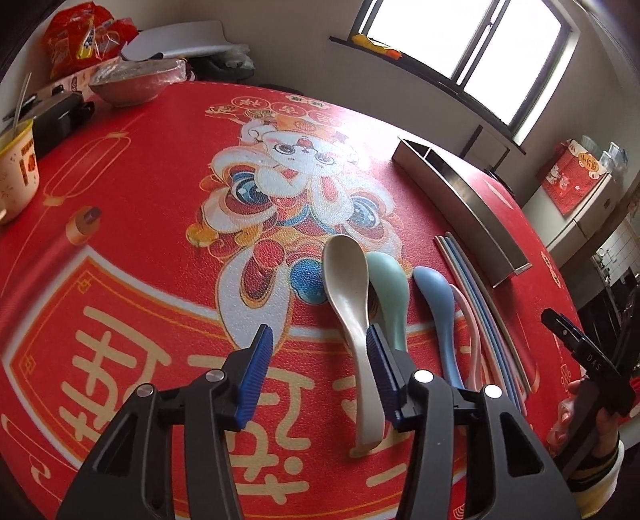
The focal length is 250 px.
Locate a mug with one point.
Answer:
(17, 171)

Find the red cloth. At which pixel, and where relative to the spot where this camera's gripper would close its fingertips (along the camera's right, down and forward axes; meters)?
[140, 192], offset (-0.164, -0.103, 0.046)

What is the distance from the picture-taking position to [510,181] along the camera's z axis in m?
1.440

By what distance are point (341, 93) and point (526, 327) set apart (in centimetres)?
127.1

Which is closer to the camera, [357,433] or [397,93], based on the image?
[357,433]

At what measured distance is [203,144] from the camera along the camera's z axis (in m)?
0.248

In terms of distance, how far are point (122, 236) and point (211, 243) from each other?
0.256ft

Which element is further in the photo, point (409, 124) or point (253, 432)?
point (409, 124)

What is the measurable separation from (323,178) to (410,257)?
0.429 feet

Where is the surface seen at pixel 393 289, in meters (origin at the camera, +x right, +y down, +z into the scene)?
(0.056, 0.017, 0.177)

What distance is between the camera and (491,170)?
4.537 feet

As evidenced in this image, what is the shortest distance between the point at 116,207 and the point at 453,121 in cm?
161.9

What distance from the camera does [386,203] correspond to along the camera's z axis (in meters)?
0.281

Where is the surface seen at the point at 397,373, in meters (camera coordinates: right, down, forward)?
(0.029, 0.039, 0.081)

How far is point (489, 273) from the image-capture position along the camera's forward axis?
0.850 ft

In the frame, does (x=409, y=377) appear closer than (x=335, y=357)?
Yes

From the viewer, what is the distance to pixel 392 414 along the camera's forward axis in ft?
0.224

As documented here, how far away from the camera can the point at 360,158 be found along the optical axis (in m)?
0.338

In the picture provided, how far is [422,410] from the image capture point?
6.2 centimetres

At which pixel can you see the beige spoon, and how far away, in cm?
(350, 303), 16.1 cm
